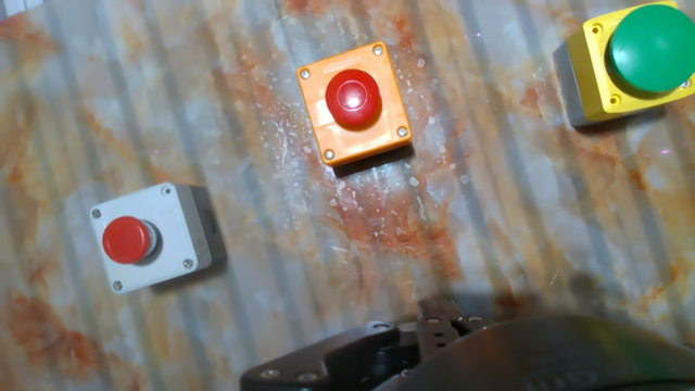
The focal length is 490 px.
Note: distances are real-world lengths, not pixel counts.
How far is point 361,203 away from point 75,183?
0.265m

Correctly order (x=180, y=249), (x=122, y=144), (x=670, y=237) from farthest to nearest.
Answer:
(x=122, y=144) → (x=670, y=237) → (x=180, y=249)

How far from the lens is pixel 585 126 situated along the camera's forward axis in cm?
42.5

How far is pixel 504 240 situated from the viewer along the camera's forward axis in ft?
1.406

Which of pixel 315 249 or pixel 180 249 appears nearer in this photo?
pixel 180 249

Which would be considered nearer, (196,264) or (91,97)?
(196,264)

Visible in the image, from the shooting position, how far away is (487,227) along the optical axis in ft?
1.410

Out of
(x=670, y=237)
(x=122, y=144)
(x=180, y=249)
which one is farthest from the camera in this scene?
(x=122, y=144)

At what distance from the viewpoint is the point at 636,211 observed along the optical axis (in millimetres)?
422

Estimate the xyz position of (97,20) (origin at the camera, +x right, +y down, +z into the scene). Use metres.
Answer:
(-0.238, -0.164, 0.457)

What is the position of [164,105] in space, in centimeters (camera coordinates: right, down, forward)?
(-17.4, -8.4, 45.1)

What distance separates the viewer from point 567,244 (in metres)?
0.425

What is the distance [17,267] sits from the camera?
45.8 cm

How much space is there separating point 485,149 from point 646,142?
5.31 inches

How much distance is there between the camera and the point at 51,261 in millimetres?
456

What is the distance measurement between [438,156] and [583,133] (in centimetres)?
12.5

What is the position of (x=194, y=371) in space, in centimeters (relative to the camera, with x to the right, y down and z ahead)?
(-14.4, 15.7, 44.5)

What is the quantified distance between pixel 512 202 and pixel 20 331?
464 mm

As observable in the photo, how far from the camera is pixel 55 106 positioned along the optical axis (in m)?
0.458

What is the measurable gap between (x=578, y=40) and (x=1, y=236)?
0.530 metres

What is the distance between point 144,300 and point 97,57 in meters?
0.229

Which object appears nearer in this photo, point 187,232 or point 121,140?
point 187,232

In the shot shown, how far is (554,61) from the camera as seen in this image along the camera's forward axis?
0.427 m
